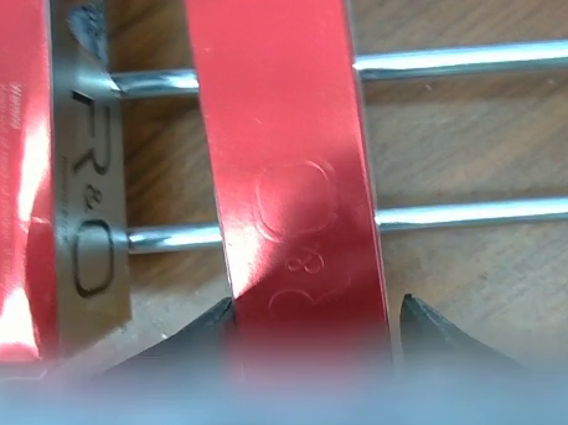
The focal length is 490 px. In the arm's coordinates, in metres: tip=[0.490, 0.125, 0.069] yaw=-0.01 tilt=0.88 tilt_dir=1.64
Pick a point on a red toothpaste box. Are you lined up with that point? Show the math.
Red toothpaste box: at (25, 262)
Where the gripper would land, going straight down: (321, 309)
Offset right in the image ≈ -0.072 m
Offset up in the image ≈ 0.014 m
Image right, in the arm's axes = (cos(yaw), sin(yaw)) = (cos(-0.01), sin(-0.01)) = (1.000, -0.010)
Image up, in the arm's axes = (-sin(yaw), cos(yaw)) = (0.010, 1.000)
Move = offset right × image right + offset up × image up = -0.072 × (1.000, -0.010) + 0.014 × (0.010, 1.000) = (-0.072, 0.015) m
Goal = tip + move = (0.490, 0.125) + (-0.072, 0.015) = (0.418, 0.140) m
Distance to move = √((-0.072)² + 0.015²) = 0.074 m
Lined up (within 0.02 m)? 0.074 ≥ 0.02, so no
